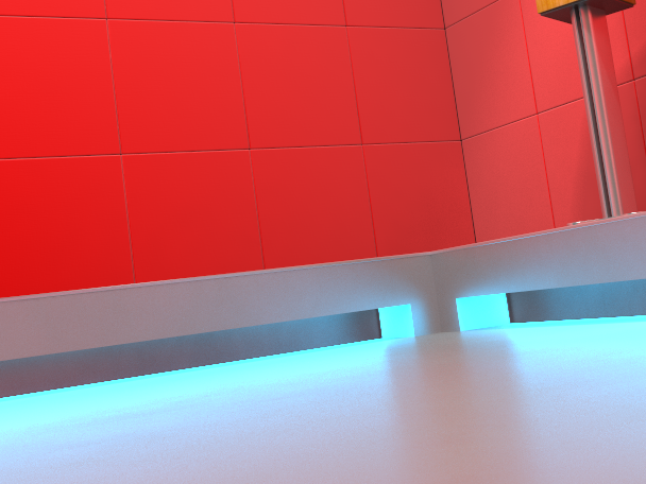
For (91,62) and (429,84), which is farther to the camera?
(429,84)

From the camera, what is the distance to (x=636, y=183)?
10.5 feet

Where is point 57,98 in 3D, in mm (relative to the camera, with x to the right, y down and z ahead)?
(-923, -502, 3269)

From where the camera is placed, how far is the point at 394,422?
1073 mm

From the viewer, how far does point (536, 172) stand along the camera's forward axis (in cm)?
366

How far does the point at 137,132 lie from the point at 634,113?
1744 millimetres

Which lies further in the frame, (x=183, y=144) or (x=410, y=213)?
(x=410, y=213)

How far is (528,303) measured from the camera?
2.87 m

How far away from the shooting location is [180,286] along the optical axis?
2562 millimetres

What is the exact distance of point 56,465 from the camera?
109cm

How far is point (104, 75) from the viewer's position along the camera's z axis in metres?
3.36

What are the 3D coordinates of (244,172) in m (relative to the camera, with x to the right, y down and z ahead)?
(-0.30, -0.26, 3.57)

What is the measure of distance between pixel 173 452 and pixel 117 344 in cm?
145

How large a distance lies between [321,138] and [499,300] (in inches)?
45.1

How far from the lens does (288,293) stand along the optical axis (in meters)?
2.71

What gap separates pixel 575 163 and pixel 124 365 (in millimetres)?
1801

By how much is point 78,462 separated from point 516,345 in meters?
1.14

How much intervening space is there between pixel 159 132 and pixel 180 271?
0.51m

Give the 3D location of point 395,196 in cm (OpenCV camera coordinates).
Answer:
(30, -19, 387)

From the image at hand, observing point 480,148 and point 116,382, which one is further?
point 480,148

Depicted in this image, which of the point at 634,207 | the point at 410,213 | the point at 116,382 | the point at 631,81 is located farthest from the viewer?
the point at 410,213

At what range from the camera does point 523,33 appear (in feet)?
12.0

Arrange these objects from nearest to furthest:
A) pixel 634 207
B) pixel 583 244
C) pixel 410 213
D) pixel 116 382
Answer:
pixel 583 244 → pixel 116 382 → pixel 634 207 → pixel 410 213
